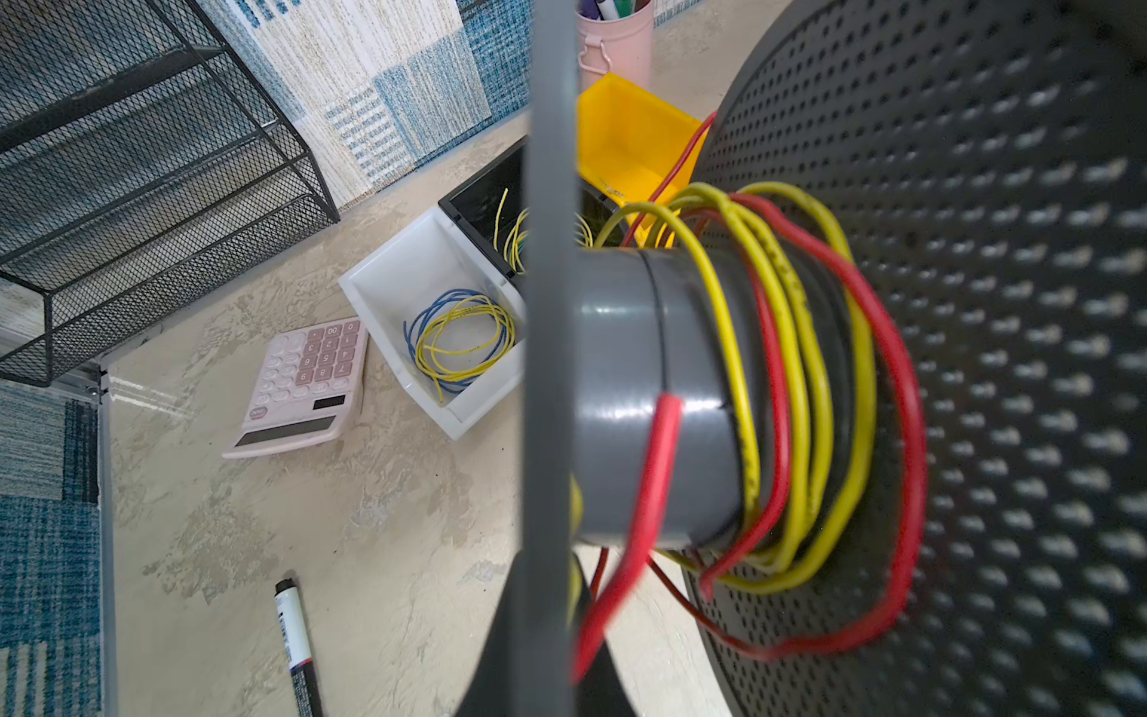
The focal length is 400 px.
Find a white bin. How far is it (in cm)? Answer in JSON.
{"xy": [428, 262], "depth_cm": 43.1}
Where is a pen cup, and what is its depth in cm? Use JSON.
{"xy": [615, 48], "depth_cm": 44.7}
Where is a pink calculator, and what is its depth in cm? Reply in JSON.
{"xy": [304, 404], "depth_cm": 40.2}
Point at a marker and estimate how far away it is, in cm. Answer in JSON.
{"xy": [292, 625], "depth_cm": 33.3}
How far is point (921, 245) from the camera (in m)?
0.07
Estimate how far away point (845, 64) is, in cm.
8.0
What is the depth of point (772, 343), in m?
0.08
